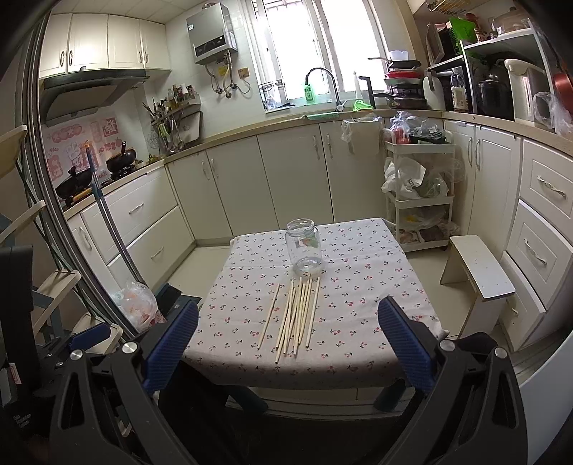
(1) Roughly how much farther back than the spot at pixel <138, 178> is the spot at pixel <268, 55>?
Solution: 25.0 cm
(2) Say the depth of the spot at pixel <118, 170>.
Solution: 119.6 cm
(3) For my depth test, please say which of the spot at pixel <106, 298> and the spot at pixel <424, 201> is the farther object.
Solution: the spot at pixel <424, 201>
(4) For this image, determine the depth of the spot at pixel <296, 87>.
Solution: 152.8 cm
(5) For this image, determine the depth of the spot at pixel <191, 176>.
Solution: 141.8 cm
